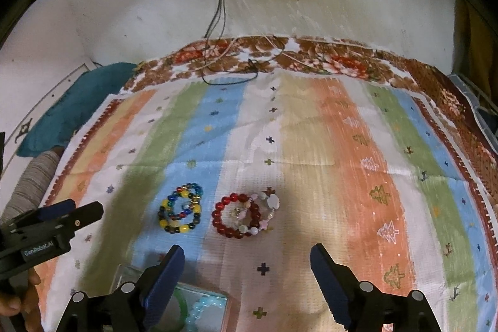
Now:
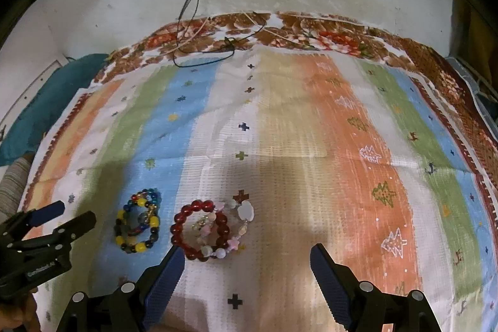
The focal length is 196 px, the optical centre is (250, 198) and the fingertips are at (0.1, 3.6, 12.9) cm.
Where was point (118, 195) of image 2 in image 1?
[161, 188]
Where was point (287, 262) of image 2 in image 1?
[304, 240]
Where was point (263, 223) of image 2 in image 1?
[286, 210]
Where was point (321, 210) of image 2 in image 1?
[330, 204]
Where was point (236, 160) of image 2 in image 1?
[264, 165]
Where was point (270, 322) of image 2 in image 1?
[291, 285]
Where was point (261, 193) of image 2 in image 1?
[284, 190]
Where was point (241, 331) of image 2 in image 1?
[267, 293]
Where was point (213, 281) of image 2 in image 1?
[245, 254]
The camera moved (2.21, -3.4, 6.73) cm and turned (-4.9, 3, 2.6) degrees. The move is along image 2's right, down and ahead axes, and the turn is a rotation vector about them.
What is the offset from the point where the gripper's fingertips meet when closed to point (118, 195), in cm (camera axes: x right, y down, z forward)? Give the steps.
Same point in image 1: (161, 188)
Lens distortion: too large to triangulate
Estimated depth ≈ 24.7 cm
Right of the camera ≈ -19.9 cm
Down from the camera ≈ -0.4 cm
From the fingertips = (right, down, depth) - fingertips = (-19.9, -0.4, 24.7) - (0.1, 3.6, 12.9) = (-20.0, -4.0, 11.8) cm
Between the fingers? no
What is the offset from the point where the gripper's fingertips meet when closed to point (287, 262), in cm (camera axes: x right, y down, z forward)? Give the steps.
Same point in image 1: (304, 240)
Lens distortion: small
Without the rotation = (304, 240) rotated by (4.9, -3, -2.6) degrees = (294, 220)
Shift in y = 220 - 262 = -42 px
Pixels from centre = 220 - 198 = 22 px
Depth = (focal length * move down - pixels from centre * move ahead) / shift = (196 * (-3.4) - 22 * 6.73) / (-42) = (-666.4 - 148.06) / (-42) = -814.46 / (-42) = 19.4 cm
Right of the camera ≈ 3.8 cm
Down from the camera ≈ 6.7 cm
From the fingertips = (right, down, depth) - fingertips = (3.8, 6.7, 19.4) - (0.1, 3.6, 12.9) = (3.7, 3.1, 6.5) cm
Between the fingers? no
